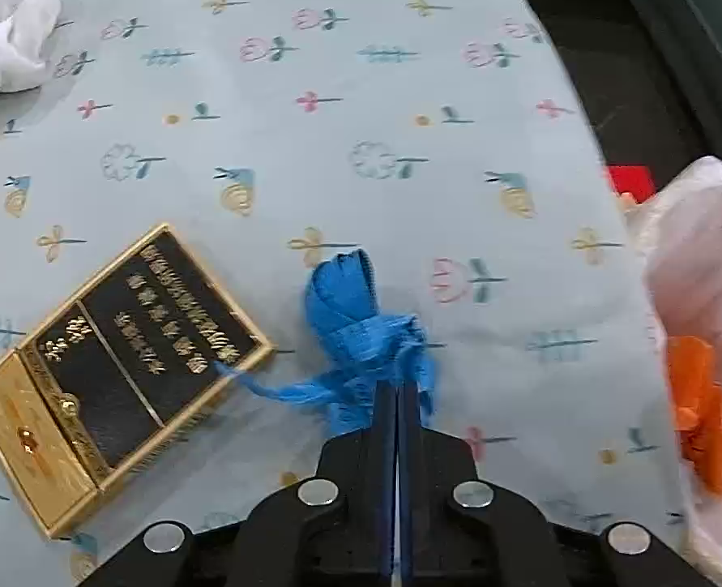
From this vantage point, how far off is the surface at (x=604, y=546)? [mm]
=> Depth: 62 mm.
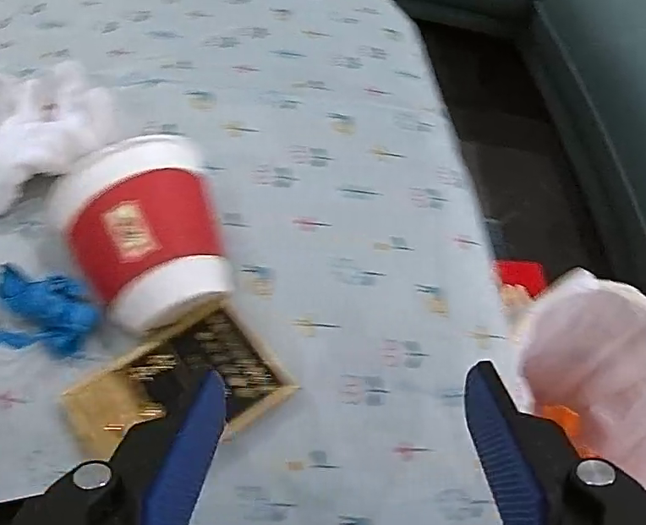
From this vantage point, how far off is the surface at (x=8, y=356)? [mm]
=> Depth: 218 mm.
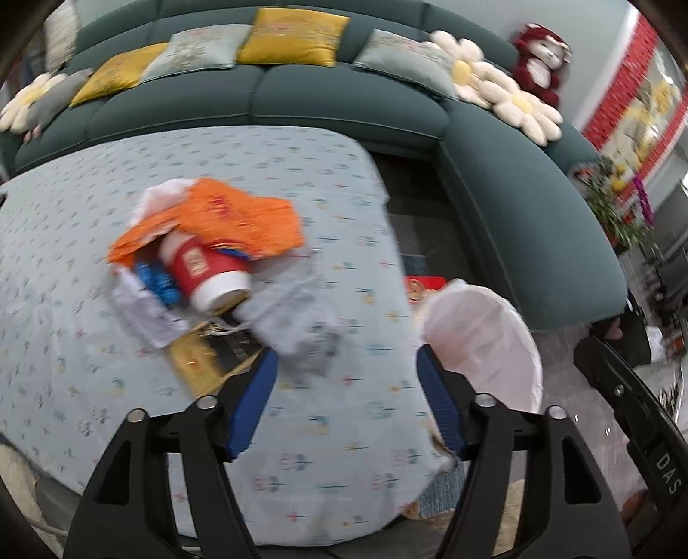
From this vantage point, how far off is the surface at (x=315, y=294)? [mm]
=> Depth: 256 mm.
